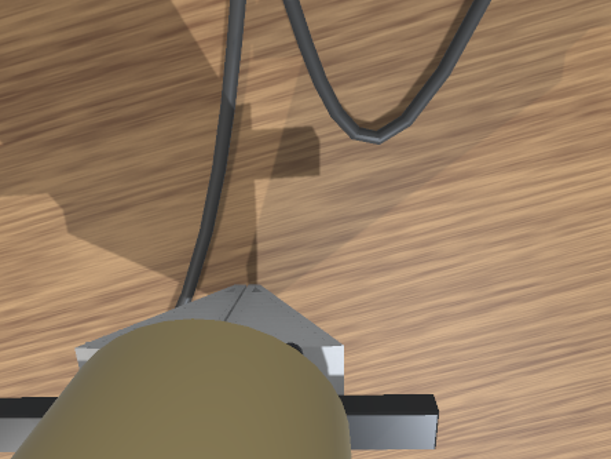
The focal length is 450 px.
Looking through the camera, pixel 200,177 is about 5.2 inches away.
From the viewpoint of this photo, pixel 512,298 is 6.0 inches away.
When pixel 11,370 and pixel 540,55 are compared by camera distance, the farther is pixel 11,370.
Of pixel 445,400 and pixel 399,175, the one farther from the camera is pixel 445,400.
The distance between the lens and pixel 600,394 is 6.6 inches.
